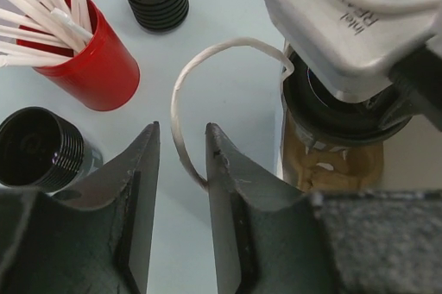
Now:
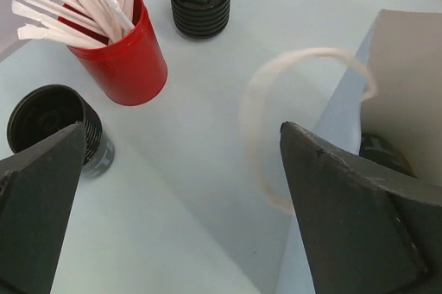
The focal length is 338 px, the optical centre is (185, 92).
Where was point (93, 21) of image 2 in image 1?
[53, 37]
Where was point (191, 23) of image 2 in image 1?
[152, 18]
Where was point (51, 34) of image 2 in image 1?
[11, 59]
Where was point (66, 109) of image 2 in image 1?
[43, 128]
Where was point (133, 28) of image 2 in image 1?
[92, 36]
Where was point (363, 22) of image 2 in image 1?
out of view
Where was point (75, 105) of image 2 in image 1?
[51, 123]
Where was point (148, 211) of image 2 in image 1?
hidden
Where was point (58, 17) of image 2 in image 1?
[16, 40]
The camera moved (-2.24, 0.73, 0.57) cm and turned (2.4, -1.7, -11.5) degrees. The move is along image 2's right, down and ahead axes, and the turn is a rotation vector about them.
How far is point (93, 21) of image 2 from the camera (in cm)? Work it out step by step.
Same point in image 1: (53, 37)
Lens distortion: small
Corrected for the turn = (53, 37) rotated by (-2.4, 1.7, 11.5) degrees = (77, 28)
Shift in x = 77 - 93 = -16 px
Pixels from centre = 77 - 185 = -108 px
Depth = (focal length * move right - pixels from centre * move ahead) / shift = (338 * (-2.24) - (-108) * 0.57) / (-16) = (-757.12 - (-61.56)) / (-16) = -695.56 / (-16) = 43.5 cm
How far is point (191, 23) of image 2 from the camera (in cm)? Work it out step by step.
Same point in image 1: (152, 18)
Lens distortion: small
Corrected for the turn = (152, 18) rotated by (-2.4, 1.7, 11.5) degrees = (176, 29)
Shift in x = 176 - 191 = -15 px
Pixels from centre = 176 - 185 = -9 px
Depth = (focal length * move right - pixels from centre * move ahead) / shift = (338 * (-2.24) - (-9) * 0.57) / (-15) = (-757.12 - (-5.13)) / (-15) = -751.99 / (-15) = 50.1 cm
